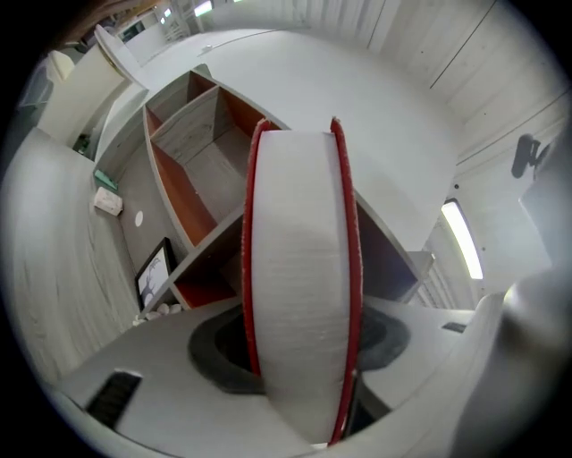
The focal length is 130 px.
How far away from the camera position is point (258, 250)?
0.231 ft

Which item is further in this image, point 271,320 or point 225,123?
point 225,123

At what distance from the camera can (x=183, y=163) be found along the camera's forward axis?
0.31 meters

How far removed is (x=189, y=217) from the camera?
201mm

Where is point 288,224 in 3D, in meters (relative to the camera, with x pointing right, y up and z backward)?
(-0.002, 0.001, -0.072)

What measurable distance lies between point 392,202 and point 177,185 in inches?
20.43

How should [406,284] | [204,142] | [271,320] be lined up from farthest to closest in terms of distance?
[204,142]
[406,284]
[271,320]

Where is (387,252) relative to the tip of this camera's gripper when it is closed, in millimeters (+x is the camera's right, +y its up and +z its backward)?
(139, 12, -69)

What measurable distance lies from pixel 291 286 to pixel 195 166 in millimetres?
416

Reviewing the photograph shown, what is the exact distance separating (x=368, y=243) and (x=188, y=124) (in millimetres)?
475

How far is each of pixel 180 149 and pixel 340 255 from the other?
0.44 metres

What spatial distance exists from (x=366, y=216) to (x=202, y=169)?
40.1 cm

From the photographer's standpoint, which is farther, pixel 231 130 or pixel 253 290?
pixel 231 130

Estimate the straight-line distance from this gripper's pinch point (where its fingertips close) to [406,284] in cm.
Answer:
18.4

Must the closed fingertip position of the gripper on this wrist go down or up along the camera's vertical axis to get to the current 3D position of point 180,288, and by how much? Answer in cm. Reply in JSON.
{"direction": "down", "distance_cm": 3.7}

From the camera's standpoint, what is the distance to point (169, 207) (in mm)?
167

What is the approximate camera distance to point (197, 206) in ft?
0.87

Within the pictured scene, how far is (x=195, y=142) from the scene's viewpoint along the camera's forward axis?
0.29 m

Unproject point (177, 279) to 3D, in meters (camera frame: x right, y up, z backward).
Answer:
(-0.163, -0.077, -0.152)

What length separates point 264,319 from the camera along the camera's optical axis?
0.07 m

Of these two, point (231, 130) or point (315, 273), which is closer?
point (315, 273)

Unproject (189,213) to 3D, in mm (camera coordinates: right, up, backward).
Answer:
(-186, 23, -211)

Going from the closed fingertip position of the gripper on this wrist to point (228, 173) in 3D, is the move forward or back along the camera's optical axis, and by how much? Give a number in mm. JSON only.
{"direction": "forward", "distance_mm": 204}

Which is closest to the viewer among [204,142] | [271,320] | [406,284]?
[271,320]

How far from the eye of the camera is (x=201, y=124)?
0.862ft

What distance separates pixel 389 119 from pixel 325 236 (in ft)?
2.01

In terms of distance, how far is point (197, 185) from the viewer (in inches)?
12.21
